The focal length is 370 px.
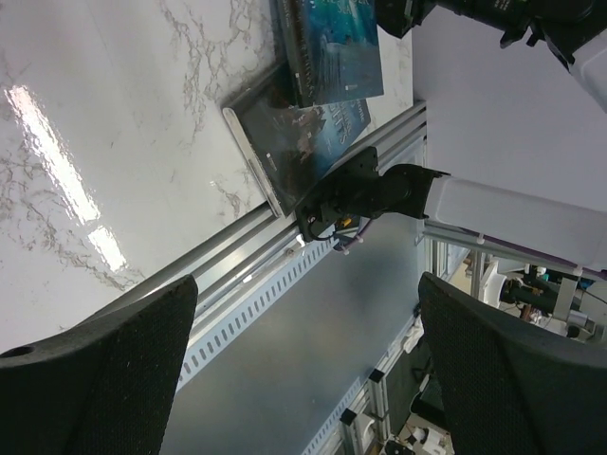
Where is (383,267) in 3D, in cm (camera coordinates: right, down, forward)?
(14.9, 7.8, 74.2)

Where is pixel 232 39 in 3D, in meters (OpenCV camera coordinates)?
(-0.075, -0.186, 0.363)

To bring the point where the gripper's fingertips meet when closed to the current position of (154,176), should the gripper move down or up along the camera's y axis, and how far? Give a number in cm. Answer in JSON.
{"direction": "up", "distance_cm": 6.5}

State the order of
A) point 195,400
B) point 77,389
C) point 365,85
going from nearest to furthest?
1. point 77,389
2. point 195,400
3. point 365,85

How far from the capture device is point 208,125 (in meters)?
0.364

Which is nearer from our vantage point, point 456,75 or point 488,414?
point 488,414

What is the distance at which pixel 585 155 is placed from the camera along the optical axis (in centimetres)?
60.4

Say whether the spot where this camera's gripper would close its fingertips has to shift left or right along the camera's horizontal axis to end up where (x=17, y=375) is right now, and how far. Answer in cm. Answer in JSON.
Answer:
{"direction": "left", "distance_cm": 4.3}

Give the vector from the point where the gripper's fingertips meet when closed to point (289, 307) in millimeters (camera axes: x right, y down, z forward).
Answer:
(-26, 94, 381)

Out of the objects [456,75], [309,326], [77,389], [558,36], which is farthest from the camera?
[456,75]

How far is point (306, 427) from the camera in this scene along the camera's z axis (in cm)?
64.8

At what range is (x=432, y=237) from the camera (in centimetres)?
85.9

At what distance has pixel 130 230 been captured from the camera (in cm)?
32.7

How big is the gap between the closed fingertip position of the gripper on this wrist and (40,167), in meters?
0.233

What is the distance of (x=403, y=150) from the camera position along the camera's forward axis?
2.297 ft

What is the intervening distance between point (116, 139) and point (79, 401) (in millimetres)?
277

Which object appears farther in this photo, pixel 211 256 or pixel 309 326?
pixel 309 326

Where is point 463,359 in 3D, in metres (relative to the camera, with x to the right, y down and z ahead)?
(0.041, 0.035, 0.099)

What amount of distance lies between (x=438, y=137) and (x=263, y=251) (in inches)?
18.81

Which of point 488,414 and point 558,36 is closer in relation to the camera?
point 488,414

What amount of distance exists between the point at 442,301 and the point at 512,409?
0.041 metres

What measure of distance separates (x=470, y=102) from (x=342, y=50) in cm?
36.0

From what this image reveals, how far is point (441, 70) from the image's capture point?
0.669 m

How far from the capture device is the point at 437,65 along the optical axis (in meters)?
0.668

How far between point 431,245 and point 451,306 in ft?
2.799

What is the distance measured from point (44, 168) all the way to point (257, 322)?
11.83 inches

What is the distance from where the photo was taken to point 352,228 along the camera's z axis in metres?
0.608
